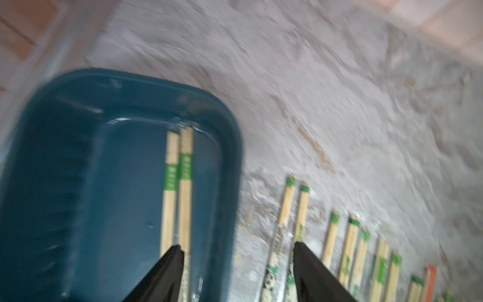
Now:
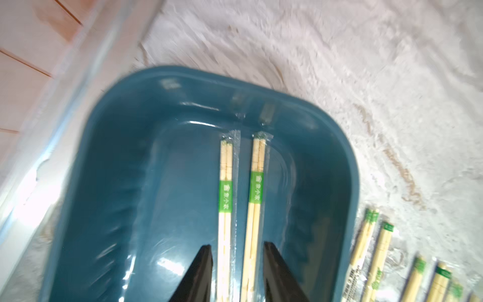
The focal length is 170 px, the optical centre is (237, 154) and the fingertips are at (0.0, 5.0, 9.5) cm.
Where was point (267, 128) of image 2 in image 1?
[193, 118]
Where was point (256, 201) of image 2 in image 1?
[186, 178]
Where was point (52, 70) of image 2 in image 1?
[8, 85]
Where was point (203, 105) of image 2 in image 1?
[136, 101]
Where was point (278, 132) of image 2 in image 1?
[203, 121]
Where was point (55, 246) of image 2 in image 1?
out of view
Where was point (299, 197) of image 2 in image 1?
[223, 172]
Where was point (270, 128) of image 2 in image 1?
[196, 118]
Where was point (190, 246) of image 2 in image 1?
[136, 224]
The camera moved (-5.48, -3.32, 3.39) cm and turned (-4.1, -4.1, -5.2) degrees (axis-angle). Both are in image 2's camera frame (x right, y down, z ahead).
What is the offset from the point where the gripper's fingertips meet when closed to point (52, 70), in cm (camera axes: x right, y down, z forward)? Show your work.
In image 1: (8, 85)
Lens distortion: small
Without the rotation = (8, 85) rotated by (4.1, 4.1, 5.2) degrees = (39, 58)
Shift in x = 39 − 52 = -13 px
Pixels from centre = 39 − 237 = -198 px
Depth = (focal length × move right − pixels from centre × move ahead) ÷ shift = (170 × (-5.48) − (-198) × 3.39) ÷ (-13) = (-931.6 − (-671.22)) ÷ (-13) = -260.38 ÷ (-13) = 20.0 cm
Right of the camera ≈ -21.8 cm
Down from the camera ≈ -9.4 cm
Offset = (right, down, depth) − fingertips = (-21.8, -9.4, 20.0) − (0.0, 5.0, 9.5) = (-21.8, -14.4, 10.5) cm
Between the fingers? no
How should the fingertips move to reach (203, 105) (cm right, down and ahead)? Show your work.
In image 1: (136, 101)
Lens distortion: small
Without the rotation = (136, 101) rotated by (4.1, 4.1, 5.2) degrees = (155, 81)
Shift in x = 155 − 203 = -48 px
Pixels from centre = 155 − 237 = -82 px
Depth = (focal length × move right − pixels from centre × move ahead) ÷ shift = (170 × (-5.48) − (-82) × 3.39) ÷ (-48) = (-931.6 − (-277.98)) ÷ (-48) = -653.62 ÷ (-48) = 13.6 cm
Right of the camera ≈ -2.7 cm
Down from the camera ≈ -3.7 cm
Offset = (right, down, depth) − fingertips = (-2.7, -3.7, 13.6) − (0.0, 5.0, 9.5) = (-2.7, -8.7, 4.1) cm
Between the fingers? no
